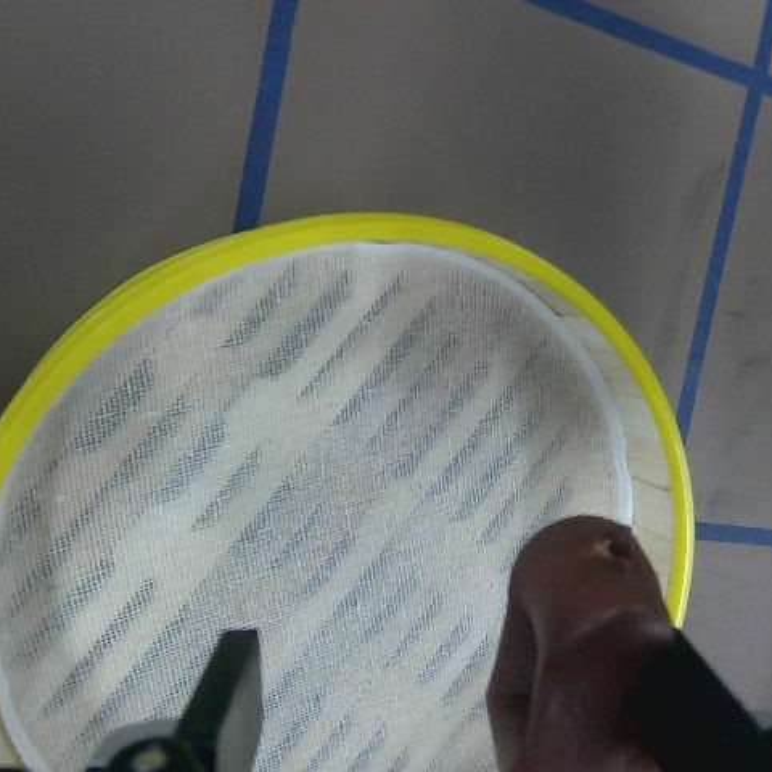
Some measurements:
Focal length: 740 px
Q: In this picture, how far from the camera is the bun near (578, 636), in millimetres? Use a full sentence.
A: The camera sees the bun near (578, 636) at a depth of 131 millimeters.
Q: Q: lateral offset of the bun near (578, 636) from the end effector's fingertips. In millimetres, please. Use a full sentence.
A: Measured sideways from the fingers, the position of the bun near (578, 636) is 21 millimeters to the right.
Q: Q: Based on the wrist camera image, which vertical direction must the end effector shift to point directly at the bun near (578, 636)? Use a full sentence.
A: Seen from the hand camera, aiming at the bun near (578, 636) calls for a shift up.
